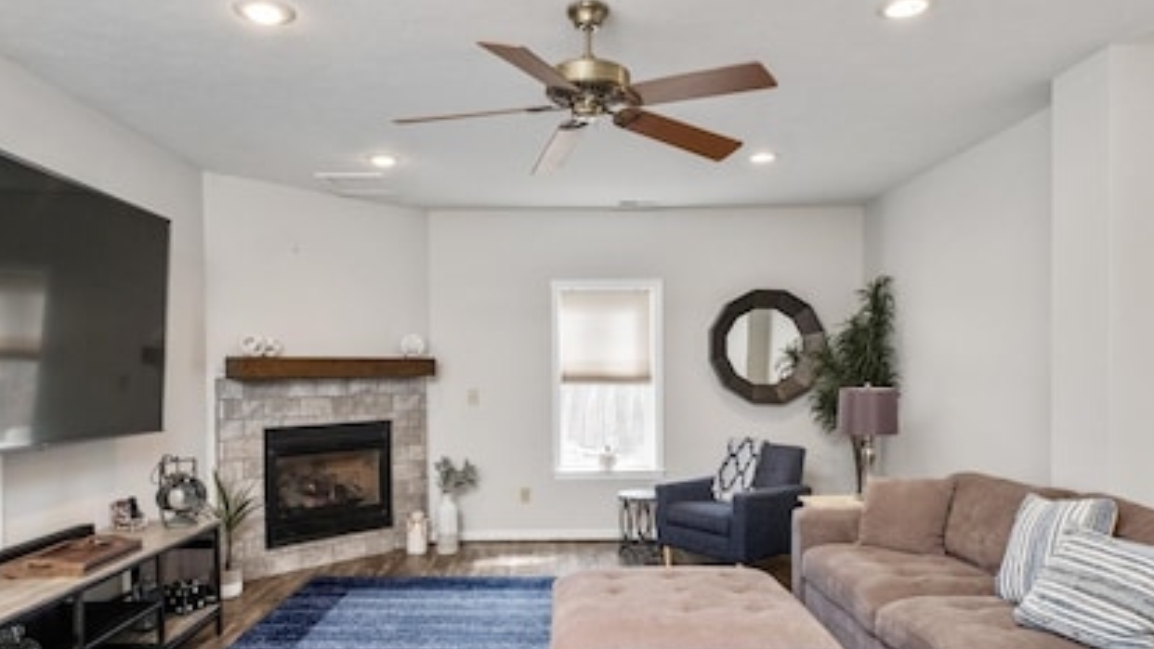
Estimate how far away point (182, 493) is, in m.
3.787
